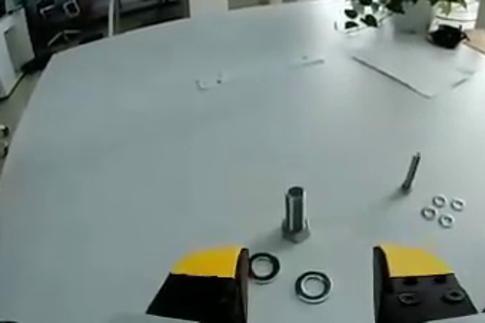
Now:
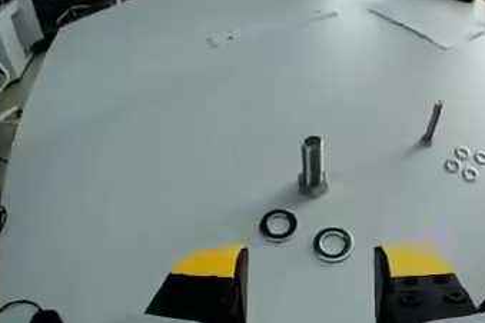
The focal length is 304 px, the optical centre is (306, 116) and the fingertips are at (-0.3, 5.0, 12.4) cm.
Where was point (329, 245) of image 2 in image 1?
[310, 287]
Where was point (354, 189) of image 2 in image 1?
[334, 235]
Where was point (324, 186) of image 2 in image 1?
[306, 233]
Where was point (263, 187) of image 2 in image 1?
[248, 231]
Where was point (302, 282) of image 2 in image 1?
[287, 319]
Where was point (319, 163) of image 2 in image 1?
[302, 212]
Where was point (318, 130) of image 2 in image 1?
[301, 180]
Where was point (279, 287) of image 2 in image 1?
out of view
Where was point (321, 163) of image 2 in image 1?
[303, 212]
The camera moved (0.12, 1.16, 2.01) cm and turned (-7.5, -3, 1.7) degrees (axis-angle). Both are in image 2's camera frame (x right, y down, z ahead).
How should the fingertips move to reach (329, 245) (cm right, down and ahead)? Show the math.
Match in image 1: (310, 287)
Lens distortion: too large to triangulate
Depth by eye ≈ 26.3 cm
Right of the camera ≈ 2.1 cm
Down from the camera ≈ 12.0 cm
From the fingertips = (right, down, depth) − fingertips = (2.1, 12.0, 26.3) − (-0.3, 5.0, 12.4) = (2.4, 7.0, 13.9) cm
Would the fingertips close on that exact spot? no
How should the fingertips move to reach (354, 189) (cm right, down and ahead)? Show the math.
Match in image 1: (334, 235)
Lens distortion: small
With the camera's turn undone = (334, 235) rotated by (7.5, 3, -1.7) degrees = (352, 191)
Disparity in x = 352 − 354 = -2 px, too small to triangulate
Depth by eye ≈ 31.1 cm
Right of the camera ≈ 5.0 cm
Down from the camera ≈ 7.7 cm
From the fingertips = (right, down, depth) − fingertips = (5.0, 7.7, 31.1) − (-0.3, 5.0, 12.4) = (5.3, 2.7, 18.7) cm
Would the fingertips close on that exact spot? no
